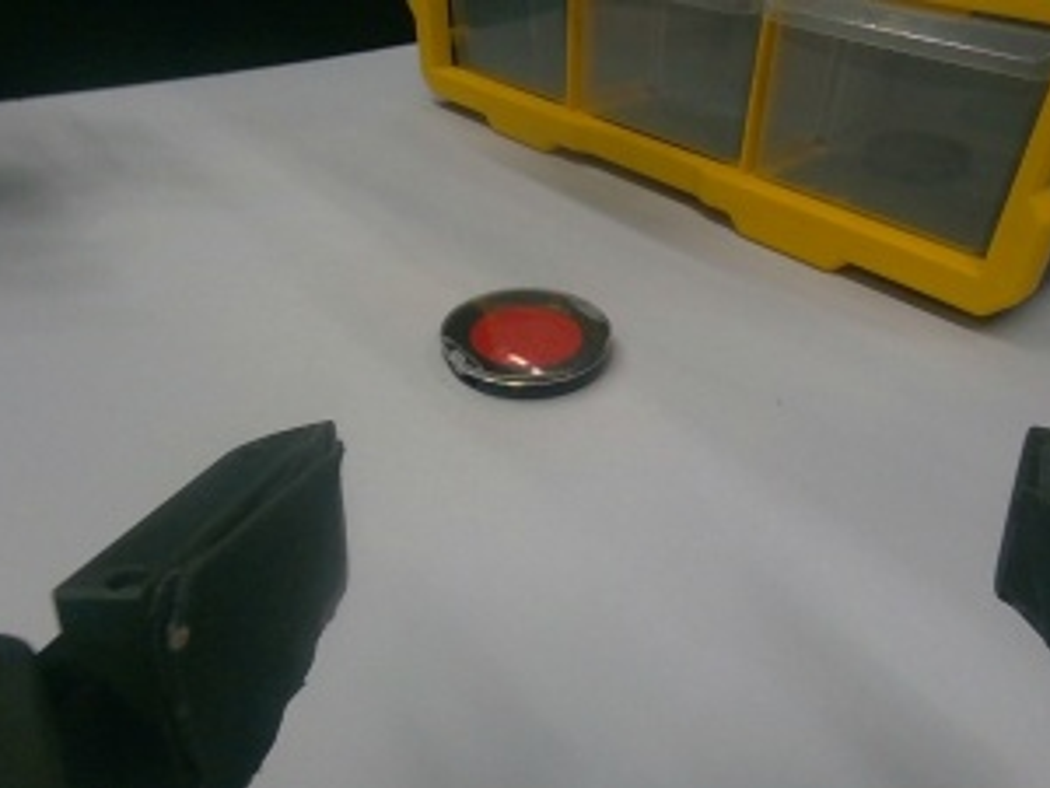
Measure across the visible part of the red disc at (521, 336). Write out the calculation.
Actual size ~ 4.0 cm
Edge pixels: (470, 336), (582, 336)
Size in the image = 582 - 470 = 112 px
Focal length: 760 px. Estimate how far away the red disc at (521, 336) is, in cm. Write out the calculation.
Depth = focal length * actual size / size in the image = 760 * 4.0 / 112 = 27.1 cm
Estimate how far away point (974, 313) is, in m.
0.310
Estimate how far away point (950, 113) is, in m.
0.279
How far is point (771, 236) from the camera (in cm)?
34.7
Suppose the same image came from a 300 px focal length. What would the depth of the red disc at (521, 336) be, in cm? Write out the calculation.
Depth = focal length * actual size / size in the image = 300 * 4.0 / 112 = 10.7 cm
